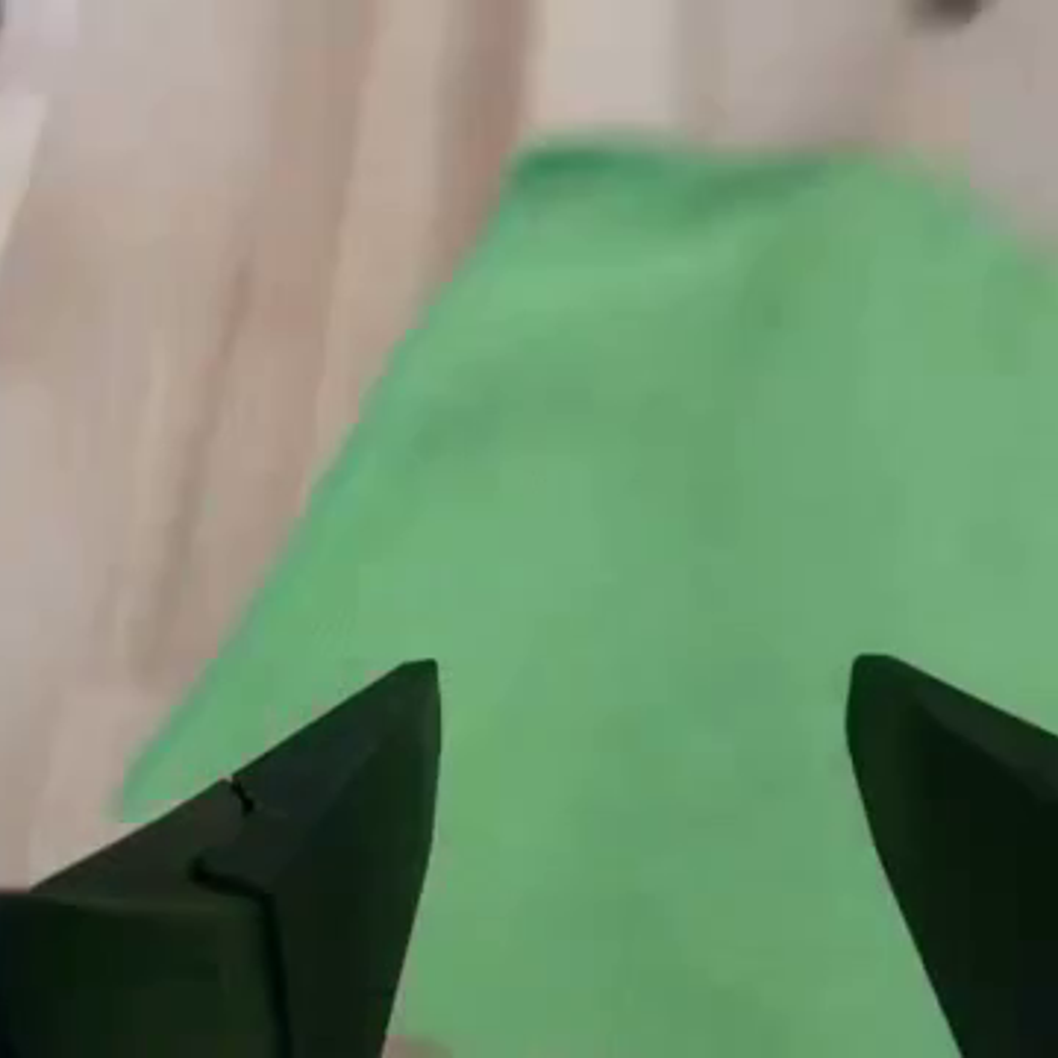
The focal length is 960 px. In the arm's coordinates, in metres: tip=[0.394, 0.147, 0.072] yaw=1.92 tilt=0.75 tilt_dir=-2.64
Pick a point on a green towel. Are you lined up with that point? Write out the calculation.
Green towel: pixel (786, 430)
Spot straight below the gripper: (666, 790)
Offset right in the image ~ 0.030 m
Offset up in the image ~ 0.079 m
Image right, in the arm's axes = (cos(yaw), sin(yaw)) = (cos(1.92), sin(1.92)) = (-0.342, 0.940)
Image up, in the arm's axes = (-sin(yaw), cos(yaw)) = (-0.940, -0.342)
Move = offset right * image right + offset up * image up = 0.030 * (-0.342, 0.940) + 0.079 * (-0.940, -0.342) = (-0.085, 0.001) m
New position = tip + move = (0.394, 0.147) + (-0.085, 0.001) = (0.309, 0.148) m
Distance to move = sqrt((-0.085)**2 + 0.001**2) = 0.085 m
Lined up (within 0.02 m)? 0.085 >= 0.02, so no
